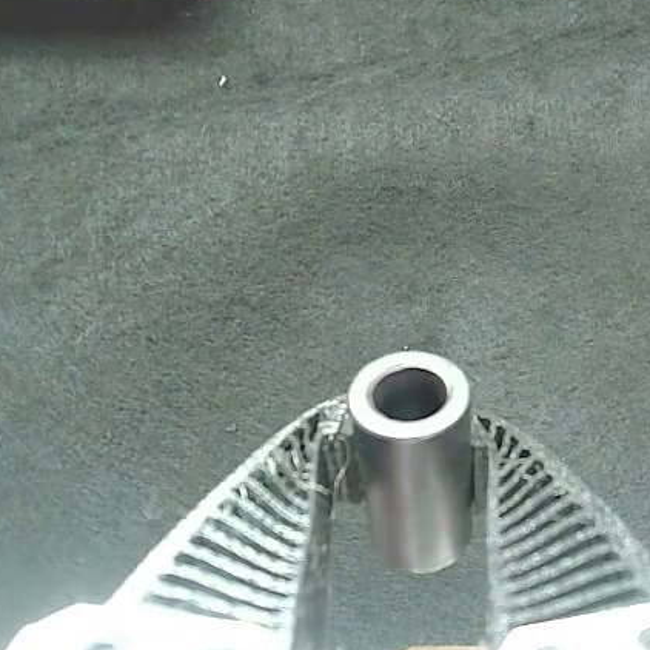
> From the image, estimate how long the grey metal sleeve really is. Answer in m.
0.042
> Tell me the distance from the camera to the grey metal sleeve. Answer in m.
0.117
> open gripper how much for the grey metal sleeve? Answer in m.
0.019
